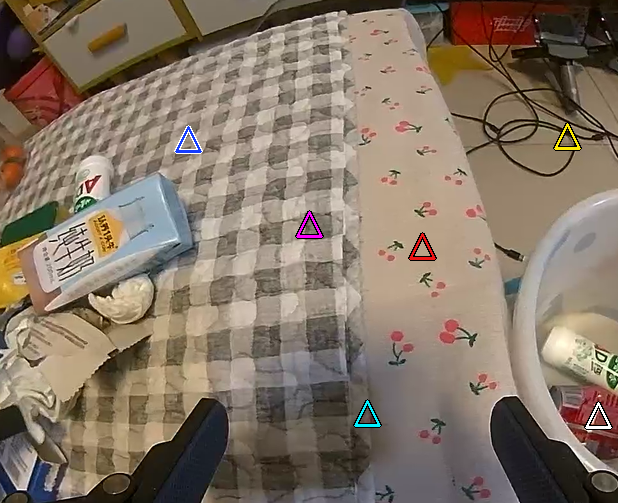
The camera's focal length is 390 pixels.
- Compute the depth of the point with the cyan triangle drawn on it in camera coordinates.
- 16.7 cm
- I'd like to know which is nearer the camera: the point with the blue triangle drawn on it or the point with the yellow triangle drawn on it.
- the point with the blue triangle drawn on it
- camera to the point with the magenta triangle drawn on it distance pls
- 23.0 cm
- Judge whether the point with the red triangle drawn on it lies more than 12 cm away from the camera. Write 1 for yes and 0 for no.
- 1
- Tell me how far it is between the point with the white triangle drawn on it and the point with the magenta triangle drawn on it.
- 27.1 cm
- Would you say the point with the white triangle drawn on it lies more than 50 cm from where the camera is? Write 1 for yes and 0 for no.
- 0
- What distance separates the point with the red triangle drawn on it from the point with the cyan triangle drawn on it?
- 9.4 cm
